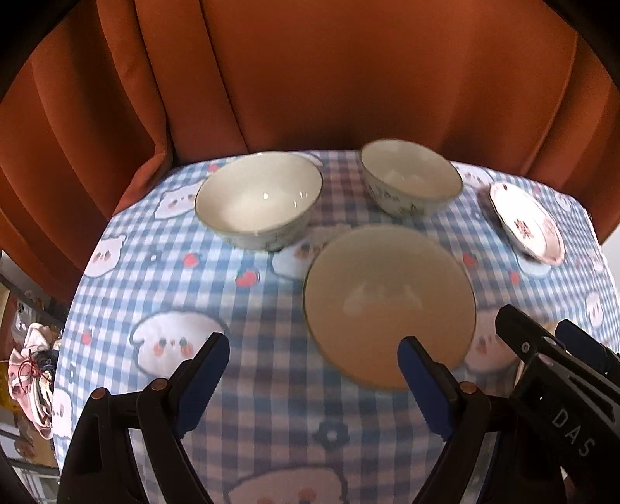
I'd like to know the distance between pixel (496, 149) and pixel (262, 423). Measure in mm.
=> about 569 mm
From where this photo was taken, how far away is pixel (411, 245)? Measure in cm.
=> about 18.2 cm
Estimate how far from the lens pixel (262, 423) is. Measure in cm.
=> about 16.7 cm
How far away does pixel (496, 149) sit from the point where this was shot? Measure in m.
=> about 0.319 m
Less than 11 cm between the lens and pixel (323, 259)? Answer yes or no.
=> no
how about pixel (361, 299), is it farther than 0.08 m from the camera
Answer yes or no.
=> yes
